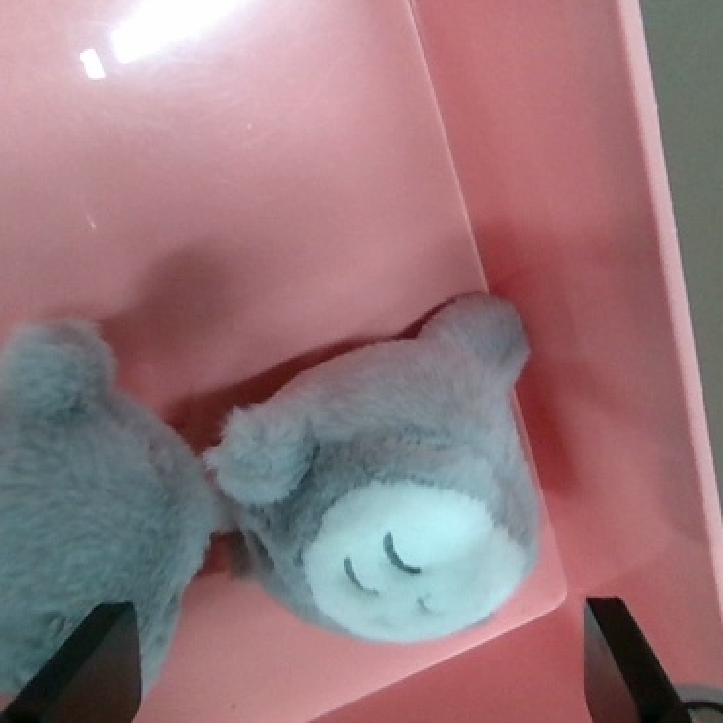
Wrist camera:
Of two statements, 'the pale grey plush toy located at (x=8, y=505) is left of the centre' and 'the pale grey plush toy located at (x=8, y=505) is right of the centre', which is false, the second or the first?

the second

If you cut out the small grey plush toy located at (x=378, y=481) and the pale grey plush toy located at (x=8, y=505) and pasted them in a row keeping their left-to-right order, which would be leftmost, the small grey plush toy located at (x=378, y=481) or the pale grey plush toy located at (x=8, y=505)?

the pale grey plush toy

